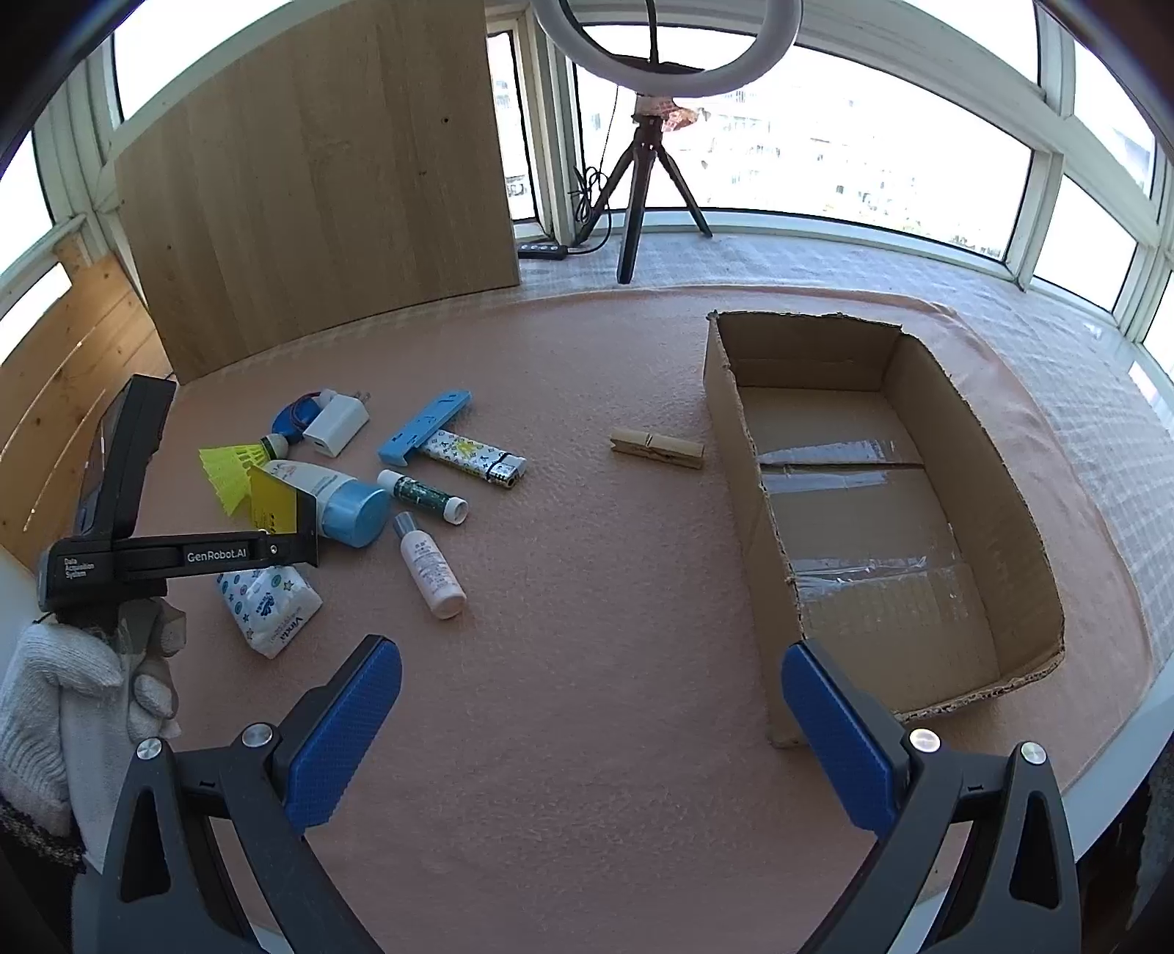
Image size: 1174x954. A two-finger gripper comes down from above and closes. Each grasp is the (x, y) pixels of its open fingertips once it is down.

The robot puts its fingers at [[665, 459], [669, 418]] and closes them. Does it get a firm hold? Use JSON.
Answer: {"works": false, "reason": "blocked"}

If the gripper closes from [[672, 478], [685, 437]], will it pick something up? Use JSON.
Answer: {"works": false, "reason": "blocked"}

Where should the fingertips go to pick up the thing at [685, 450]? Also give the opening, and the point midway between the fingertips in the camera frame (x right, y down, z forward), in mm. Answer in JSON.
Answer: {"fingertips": [[649, 474], [657, 431]], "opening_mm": 38, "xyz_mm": [40, -37, 286]}

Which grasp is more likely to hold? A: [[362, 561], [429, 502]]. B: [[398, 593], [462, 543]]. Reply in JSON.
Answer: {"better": "B", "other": "blocked"}

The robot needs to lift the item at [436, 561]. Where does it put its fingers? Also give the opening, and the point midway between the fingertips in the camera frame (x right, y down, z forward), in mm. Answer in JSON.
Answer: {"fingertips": [[398, 586], [458, 545]], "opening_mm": 43, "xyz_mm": [-93, 32, 249]}

